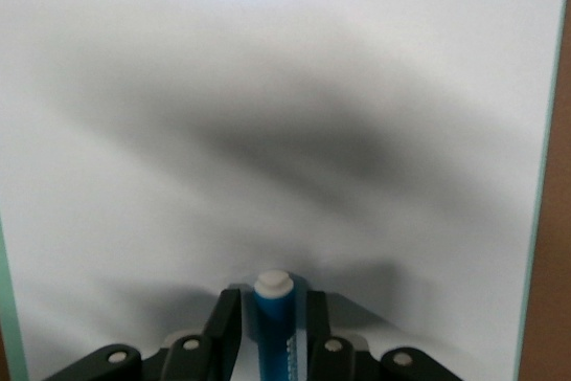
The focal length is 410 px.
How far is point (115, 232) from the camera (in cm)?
16.2
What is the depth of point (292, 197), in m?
0.15
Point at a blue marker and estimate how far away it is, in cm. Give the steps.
Location: (273, 288)
Edges: (258, 345), (294, 343)
Apparent size = √((294 - 258)² + (345 - 343)²) = 36 px
Actual size ≈ 1.4 cm
Distance from the camera = focal length × actual size / apparent size = 410 × 1.4 / 36 = 15.9 cm
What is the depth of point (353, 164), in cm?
15.2
